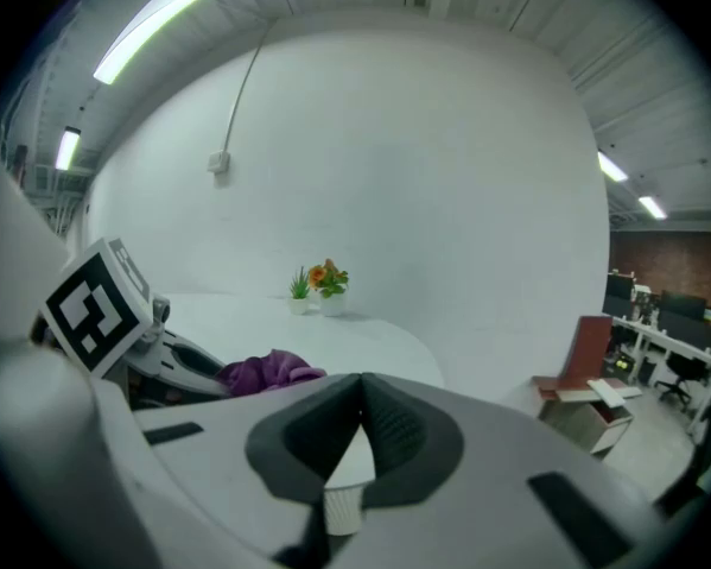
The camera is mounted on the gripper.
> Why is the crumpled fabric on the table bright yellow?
The crumpled fabric is purple, not yellow.
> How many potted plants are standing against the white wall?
Two.
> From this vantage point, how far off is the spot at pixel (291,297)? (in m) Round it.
0.50
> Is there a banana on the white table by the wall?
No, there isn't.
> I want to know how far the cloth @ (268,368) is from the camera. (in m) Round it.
0.17
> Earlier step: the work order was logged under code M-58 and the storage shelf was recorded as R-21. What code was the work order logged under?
M-58
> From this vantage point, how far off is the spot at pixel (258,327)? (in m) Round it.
0.40
